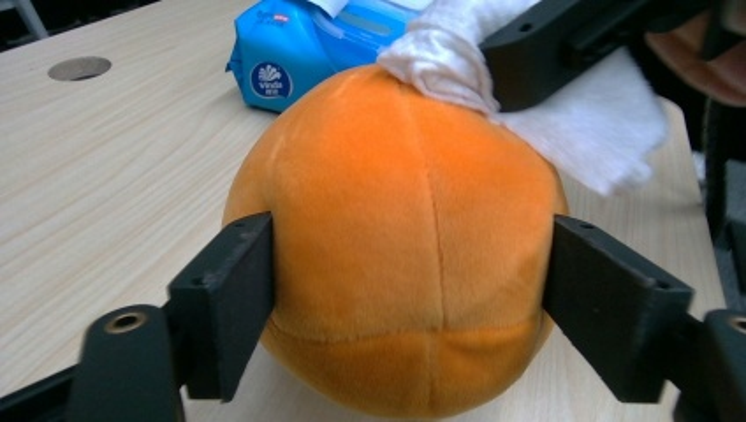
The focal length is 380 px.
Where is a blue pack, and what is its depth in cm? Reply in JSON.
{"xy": [299, 46], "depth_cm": 26.7}
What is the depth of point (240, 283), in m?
0.07
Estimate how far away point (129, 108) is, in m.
0.31
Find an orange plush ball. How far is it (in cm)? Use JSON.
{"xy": [412, 197], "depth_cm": 7.7}
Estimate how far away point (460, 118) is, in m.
0.10
